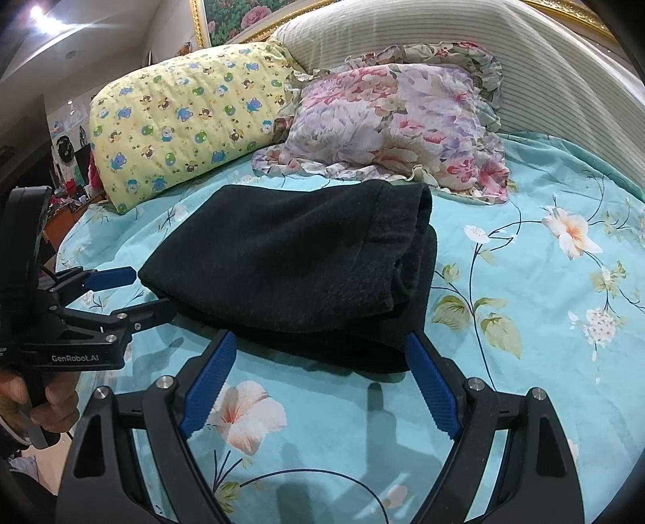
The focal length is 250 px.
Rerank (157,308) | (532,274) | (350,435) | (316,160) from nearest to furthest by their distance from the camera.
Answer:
(350,435), (157,308), (532,274), (316,160)

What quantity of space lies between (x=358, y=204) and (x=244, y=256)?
0.092 m

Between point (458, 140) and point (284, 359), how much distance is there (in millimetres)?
354

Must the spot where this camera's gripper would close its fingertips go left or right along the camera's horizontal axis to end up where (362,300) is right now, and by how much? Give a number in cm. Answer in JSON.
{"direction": "right", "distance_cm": 2.0}

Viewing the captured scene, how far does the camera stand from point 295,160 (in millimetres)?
414

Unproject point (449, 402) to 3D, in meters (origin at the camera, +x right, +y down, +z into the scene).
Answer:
(0.042, 0.045, 0.065)

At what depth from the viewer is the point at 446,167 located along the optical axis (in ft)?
0.992

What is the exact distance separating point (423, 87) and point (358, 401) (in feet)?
1.371

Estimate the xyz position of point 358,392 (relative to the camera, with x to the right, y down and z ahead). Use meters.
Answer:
(0.025, 0.083, 0.146)

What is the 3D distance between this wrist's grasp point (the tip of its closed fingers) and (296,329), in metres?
0.023

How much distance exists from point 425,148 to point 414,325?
0.285 metres

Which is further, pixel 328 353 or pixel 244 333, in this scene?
pixel 244 333

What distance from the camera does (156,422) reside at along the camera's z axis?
0.160 ft

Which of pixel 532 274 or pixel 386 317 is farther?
pixel 532 274

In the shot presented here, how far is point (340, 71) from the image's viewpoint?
37.8 cm

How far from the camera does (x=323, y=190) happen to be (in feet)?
0.631

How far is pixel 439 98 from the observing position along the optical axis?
283 millimetres

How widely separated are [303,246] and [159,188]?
429 millimetres

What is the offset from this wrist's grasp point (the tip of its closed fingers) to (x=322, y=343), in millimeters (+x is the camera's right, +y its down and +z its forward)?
(0, 15, 30)

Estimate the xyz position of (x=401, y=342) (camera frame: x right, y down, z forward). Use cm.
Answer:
(4.6, 4.4, 13.2)

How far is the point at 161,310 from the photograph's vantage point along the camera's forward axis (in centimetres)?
15.4

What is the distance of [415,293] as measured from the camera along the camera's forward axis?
0.139m

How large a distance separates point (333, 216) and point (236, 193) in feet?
0.437

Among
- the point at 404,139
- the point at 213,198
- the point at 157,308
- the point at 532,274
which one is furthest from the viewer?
the point at 404,139

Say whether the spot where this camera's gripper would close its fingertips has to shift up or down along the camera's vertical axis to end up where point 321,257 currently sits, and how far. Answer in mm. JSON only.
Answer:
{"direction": "up", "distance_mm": 42}

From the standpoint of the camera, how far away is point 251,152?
0.513m

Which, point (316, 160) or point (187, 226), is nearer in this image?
point (187, 226)
